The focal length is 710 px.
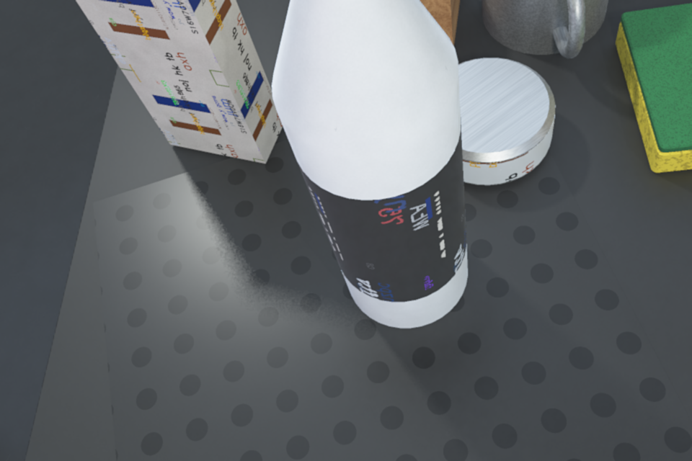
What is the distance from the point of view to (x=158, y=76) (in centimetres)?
44.9

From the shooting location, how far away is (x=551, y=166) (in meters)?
0.46

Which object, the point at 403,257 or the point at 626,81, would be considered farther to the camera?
the point at 626,81

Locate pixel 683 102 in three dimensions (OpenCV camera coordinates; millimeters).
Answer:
(210, -80, 439)

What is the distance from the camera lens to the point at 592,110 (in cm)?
48.2

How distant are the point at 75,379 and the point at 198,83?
204mm

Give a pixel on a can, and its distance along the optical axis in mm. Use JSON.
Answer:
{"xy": [503, 119], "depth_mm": 446}

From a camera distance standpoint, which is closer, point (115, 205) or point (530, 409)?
point (530, 409)

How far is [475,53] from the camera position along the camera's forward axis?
524mm

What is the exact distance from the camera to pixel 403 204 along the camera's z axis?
305mm

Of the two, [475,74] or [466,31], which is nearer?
[475,74]

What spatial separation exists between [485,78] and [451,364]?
188mm

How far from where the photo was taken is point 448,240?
35.6 cm

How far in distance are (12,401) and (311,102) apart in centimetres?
144.4

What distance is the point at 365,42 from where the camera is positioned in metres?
0.24

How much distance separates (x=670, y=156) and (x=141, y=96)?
0.34 metres

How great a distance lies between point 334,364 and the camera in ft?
1.39

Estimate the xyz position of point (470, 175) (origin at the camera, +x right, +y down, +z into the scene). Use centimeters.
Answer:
(8.0, -3.6, 45.5)
